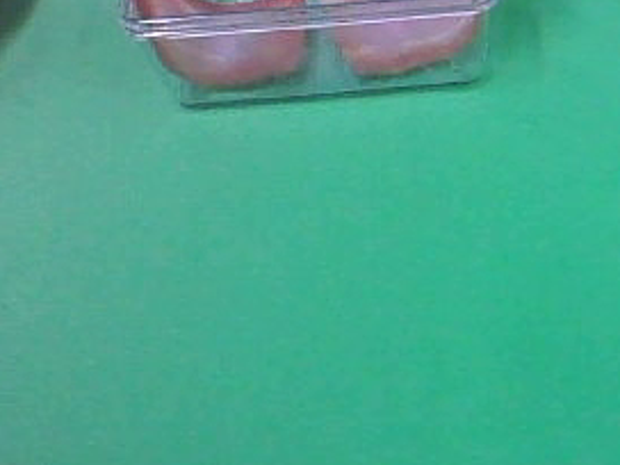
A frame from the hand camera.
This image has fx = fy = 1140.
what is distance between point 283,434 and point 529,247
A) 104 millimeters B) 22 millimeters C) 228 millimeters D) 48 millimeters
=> A)
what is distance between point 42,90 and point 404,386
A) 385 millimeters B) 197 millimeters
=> B)
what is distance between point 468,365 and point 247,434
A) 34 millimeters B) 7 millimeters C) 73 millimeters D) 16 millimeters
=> C)
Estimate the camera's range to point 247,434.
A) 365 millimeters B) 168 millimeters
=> A)
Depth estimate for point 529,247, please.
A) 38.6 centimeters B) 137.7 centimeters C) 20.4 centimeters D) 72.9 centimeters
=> A)
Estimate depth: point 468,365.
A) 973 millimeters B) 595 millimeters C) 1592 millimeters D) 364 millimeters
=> D)
